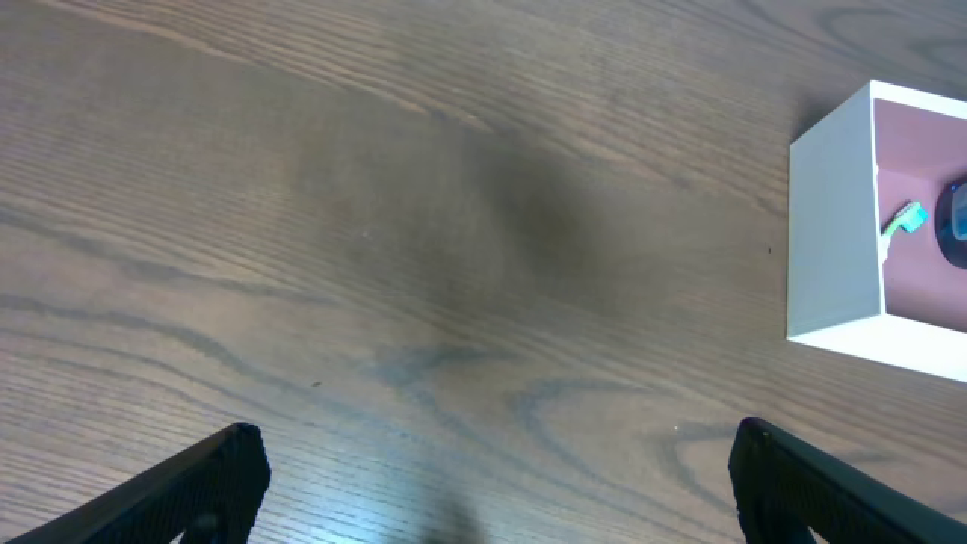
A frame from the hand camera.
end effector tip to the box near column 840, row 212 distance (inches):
15.3
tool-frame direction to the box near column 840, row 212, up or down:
down
